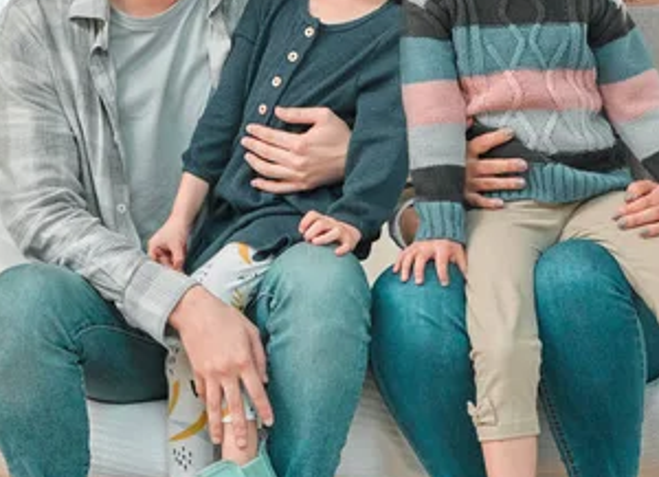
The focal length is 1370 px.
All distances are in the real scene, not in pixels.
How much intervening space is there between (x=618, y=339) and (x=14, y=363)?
0.69 meters

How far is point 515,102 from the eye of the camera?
67.3 inches

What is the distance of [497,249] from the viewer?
162 cm

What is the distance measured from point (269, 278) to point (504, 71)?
0.40m

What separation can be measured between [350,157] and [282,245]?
0.47ft

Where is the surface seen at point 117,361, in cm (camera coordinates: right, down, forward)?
(-26, 15, 169)

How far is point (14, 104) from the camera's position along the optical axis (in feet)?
5.92

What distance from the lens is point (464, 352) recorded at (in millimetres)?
1600

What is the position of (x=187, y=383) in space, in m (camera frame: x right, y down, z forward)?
(-0.17, 0.18, 1.67)

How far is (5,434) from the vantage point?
5.26 ft

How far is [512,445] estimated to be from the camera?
154 centimetres

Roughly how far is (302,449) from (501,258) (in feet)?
1.05

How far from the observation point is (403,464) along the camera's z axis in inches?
69.0

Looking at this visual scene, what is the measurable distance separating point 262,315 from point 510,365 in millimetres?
303

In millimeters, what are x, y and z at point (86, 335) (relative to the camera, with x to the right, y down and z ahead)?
(-286, 114, 1641)

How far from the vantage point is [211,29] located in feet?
6.23

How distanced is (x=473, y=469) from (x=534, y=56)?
0.52 m

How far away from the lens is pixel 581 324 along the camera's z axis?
1.57 metres
